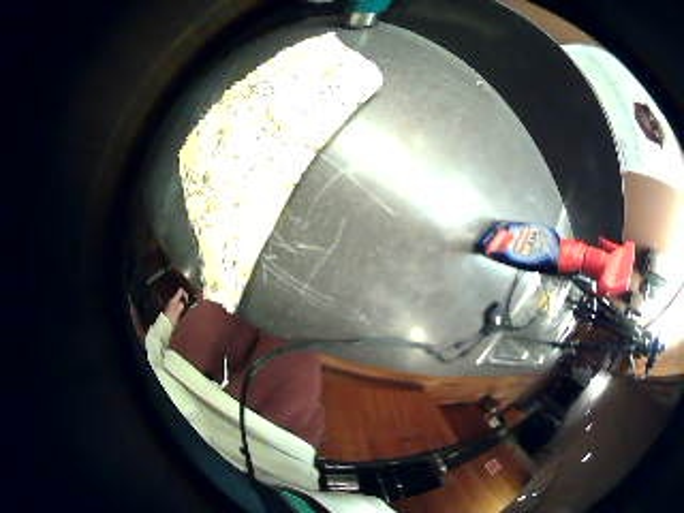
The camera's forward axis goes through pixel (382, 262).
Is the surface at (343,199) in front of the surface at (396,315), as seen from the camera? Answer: yes
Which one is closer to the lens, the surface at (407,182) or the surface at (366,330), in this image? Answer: surface at (407,182)
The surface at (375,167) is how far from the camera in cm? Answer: 20.2
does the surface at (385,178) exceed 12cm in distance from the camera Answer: yes
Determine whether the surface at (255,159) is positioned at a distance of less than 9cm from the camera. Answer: no
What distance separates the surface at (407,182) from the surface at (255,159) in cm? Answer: 21.3
